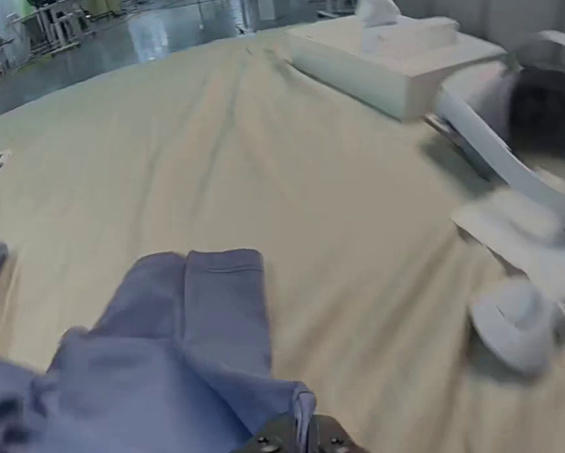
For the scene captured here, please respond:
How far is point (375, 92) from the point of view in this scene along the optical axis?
0.46 metres

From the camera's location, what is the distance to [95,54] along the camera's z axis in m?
3.64

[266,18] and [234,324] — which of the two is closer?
[234,324]

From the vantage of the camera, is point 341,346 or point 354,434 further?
point 341,346

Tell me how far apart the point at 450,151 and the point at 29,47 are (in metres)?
6.82

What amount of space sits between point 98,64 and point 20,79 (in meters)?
1.55

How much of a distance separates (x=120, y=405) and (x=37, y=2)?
22.812 ft

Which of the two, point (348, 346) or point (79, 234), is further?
point (79, 234)

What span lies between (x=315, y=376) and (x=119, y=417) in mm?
122

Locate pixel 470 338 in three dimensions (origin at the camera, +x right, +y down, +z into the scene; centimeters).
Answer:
(12.3, 7.1, 21.6)

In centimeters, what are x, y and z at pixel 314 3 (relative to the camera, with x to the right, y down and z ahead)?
(34.5, -265.5, 397.6)

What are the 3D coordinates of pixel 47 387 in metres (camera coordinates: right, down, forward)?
(-0.164, 0.106, 0.209)

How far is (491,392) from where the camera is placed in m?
0.19

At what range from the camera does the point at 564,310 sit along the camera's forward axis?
205 millimetres

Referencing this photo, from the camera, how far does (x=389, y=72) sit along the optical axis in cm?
42.8

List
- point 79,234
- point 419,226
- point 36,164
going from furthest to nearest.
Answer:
point 36,164, point 79,234, point 419,226

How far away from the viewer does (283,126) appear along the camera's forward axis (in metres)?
0.46

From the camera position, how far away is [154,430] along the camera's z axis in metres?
0.18

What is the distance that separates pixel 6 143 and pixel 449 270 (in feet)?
2.66

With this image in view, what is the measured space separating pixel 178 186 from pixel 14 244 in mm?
208

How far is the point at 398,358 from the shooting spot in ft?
0.70

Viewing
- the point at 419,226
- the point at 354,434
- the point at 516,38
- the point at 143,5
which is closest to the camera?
the point at 354,434

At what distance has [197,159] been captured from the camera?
0.42 metres
